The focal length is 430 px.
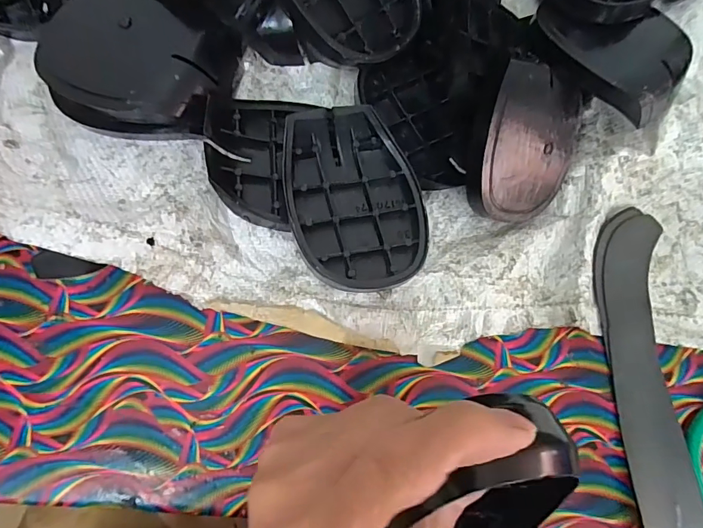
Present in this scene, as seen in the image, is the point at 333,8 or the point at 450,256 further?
the point at 450,256

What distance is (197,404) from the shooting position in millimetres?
275

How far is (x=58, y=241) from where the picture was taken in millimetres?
269

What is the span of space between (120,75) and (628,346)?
15.81 inches

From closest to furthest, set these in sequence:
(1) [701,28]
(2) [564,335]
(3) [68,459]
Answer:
(3) [68,459] < (2) [564,335] < (1) [701,28]

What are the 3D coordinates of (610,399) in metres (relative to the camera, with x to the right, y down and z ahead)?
(0.184, 0.096, 0.304)

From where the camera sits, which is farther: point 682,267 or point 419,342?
point 682,267

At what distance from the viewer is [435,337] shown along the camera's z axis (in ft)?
0.98

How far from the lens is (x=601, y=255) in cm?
32.3

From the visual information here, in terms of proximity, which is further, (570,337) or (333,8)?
(570,337)

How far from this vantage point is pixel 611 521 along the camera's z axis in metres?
0.28

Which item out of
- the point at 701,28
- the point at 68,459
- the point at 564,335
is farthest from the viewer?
the point at 701,28

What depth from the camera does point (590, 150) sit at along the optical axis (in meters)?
0.33

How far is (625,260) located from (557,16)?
189 millimetres

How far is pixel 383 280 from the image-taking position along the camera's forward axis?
0.29m

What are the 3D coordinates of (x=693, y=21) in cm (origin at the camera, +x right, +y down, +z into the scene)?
(27.8, -19.6, 34.8)

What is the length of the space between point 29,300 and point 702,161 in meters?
0.52

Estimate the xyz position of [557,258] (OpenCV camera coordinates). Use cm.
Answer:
(15.3, -0.4, 31.7)

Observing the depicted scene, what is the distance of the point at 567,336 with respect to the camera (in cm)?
31.1

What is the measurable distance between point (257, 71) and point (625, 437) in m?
0.37

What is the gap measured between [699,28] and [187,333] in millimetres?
462

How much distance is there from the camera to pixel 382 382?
0.951 ft

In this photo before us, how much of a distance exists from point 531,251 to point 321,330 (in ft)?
0.53
